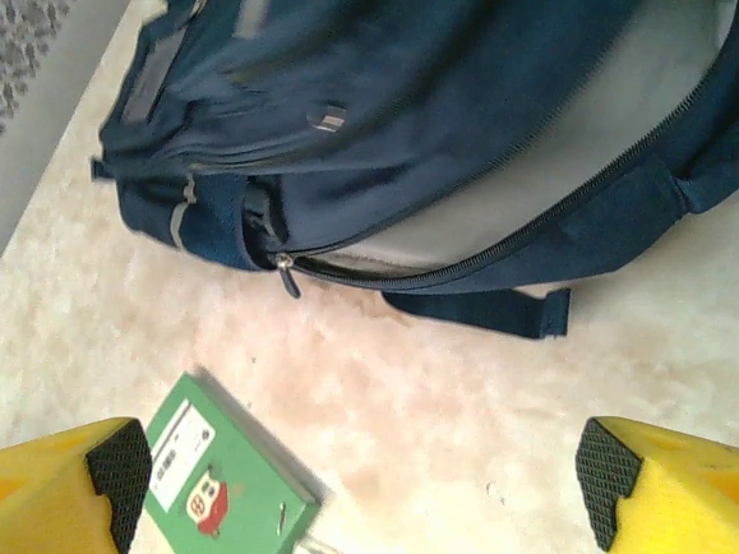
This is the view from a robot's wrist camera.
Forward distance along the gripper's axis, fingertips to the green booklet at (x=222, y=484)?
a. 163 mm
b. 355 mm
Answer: a
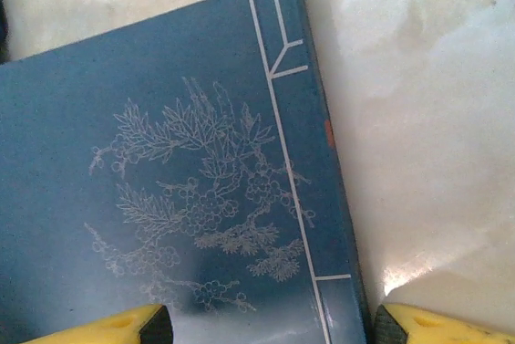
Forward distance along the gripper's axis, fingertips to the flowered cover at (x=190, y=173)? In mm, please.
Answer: 14 mm
